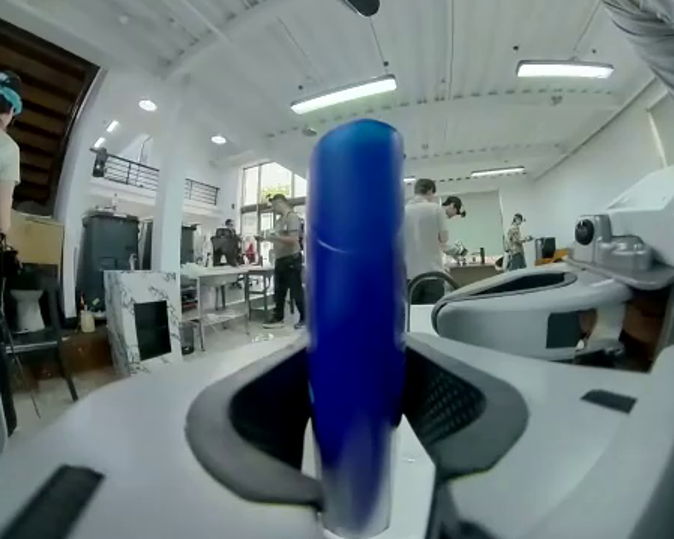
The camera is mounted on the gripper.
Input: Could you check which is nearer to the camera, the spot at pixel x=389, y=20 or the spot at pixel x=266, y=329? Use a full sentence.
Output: Checking the spot at pixel x=389, y=20 against the spot at pixel x=266, y=329, the one with less depth is the spot at pixel x=389, y=20.
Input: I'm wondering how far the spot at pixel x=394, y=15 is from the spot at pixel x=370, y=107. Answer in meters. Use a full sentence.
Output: The 3D distance between the spot at pixel x=370, y=107 and the spot at pixel x=394, y=15 comes to 1.39 m.
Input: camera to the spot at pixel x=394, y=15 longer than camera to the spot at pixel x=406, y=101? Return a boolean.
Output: false
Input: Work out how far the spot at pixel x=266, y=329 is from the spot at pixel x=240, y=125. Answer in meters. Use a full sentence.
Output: The distance of the spot at pixel x=266, y=329 from the spot at pixel x=240, y=125 is about 2.75 m.
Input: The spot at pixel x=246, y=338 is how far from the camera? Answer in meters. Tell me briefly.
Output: The spot at pixel x=246, y=338 sits 2.49 m from the camera.
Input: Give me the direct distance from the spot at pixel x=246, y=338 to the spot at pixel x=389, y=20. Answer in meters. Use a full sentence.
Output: The actual distance between the spot at pixel x=246, y=338 and the spot at pixel x=389, y=20 is close to 3.42 m.
